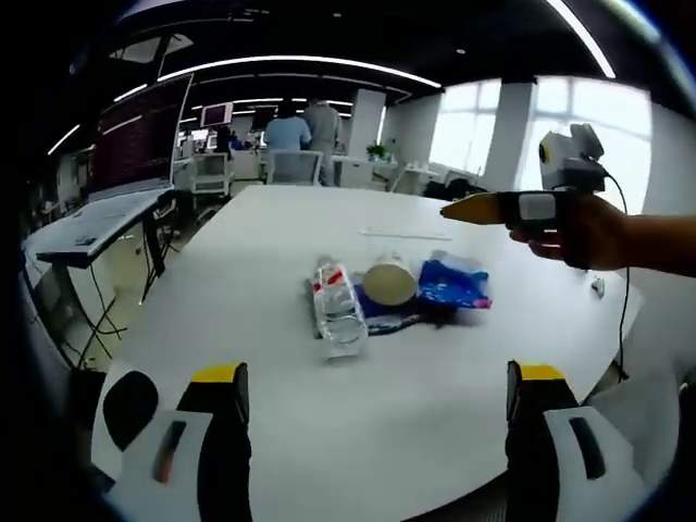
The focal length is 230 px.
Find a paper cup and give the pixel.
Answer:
[389, 283]

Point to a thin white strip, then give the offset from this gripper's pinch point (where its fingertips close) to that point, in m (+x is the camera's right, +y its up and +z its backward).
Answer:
[397, 233], offset (0.079, 0.152, -0.523)

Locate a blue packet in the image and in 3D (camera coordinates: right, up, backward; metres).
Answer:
(455,285), at (0.140, -0.027, -0.365)

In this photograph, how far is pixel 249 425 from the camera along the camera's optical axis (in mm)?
159

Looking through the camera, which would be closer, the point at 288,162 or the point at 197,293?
the point at 197,293

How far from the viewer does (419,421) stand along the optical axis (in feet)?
0.644

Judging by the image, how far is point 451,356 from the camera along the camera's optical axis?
0.926ft

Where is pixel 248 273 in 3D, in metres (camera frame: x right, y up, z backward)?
(-0.217, -0.007, -0.370)

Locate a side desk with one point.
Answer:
(82, 228)

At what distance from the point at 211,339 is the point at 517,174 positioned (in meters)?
3.260

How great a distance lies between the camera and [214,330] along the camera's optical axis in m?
0.247

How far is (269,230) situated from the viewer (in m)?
0.543

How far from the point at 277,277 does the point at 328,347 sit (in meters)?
0.172

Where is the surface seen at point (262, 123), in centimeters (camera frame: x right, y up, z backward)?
(-150.8, 203.4, -249.1)

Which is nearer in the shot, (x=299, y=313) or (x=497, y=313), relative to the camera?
(x=299, y=313)

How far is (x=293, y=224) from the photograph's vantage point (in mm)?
591

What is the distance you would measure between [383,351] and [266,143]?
8.393 feet

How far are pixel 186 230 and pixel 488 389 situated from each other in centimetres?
301.2

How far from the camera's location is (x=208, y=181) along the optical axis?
6.661 feet

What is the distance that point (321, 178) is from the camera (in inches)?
100.94

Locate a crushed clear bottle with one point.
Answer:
(337, 312)

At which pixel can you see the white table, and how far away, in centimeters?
(250, 250), 43.7 centimeters

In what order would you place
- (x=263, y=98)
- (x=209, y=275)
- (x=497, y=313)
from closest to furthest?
(x=209, y=275) → (x=497, y=313) → (x=263, y=98)
